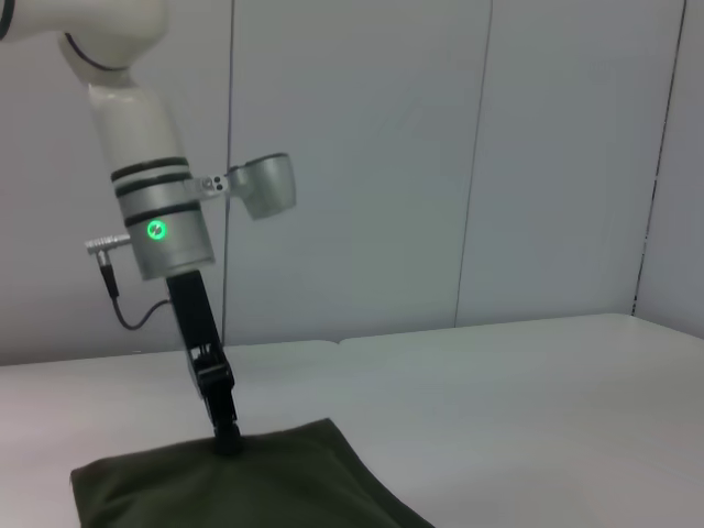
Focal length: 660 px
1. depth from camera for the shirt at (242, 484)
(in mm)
529mm
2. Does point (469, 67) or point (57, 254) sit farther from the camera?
point (469, 67)
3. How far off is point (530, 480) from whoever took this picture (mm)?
596mm
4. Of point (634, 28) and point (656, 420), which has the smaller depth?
point (656, 420)
